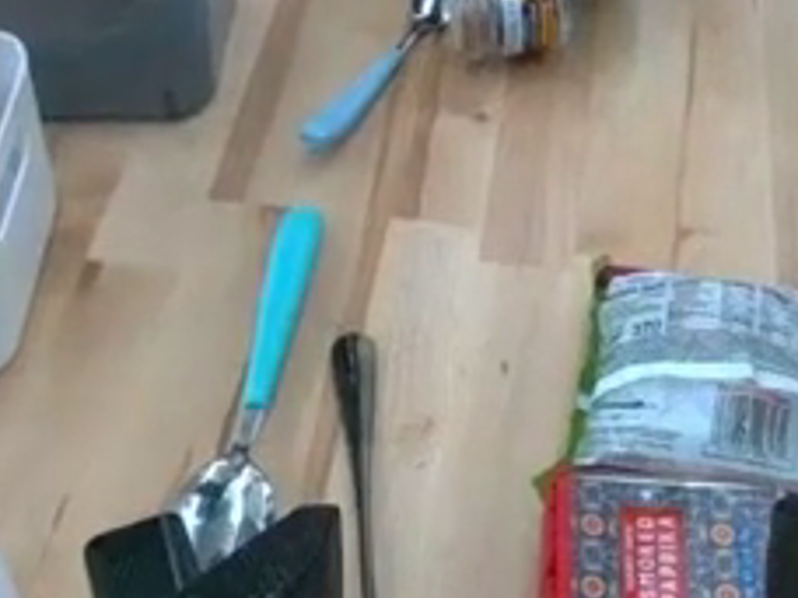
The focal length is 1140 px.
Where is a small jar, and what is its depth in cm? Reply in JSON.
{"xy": [502, 12], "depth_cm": 57.1}
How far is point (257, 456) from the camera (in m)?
0.45
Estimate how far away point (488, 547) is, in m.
0.43
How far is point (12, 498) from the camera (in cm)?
44.3
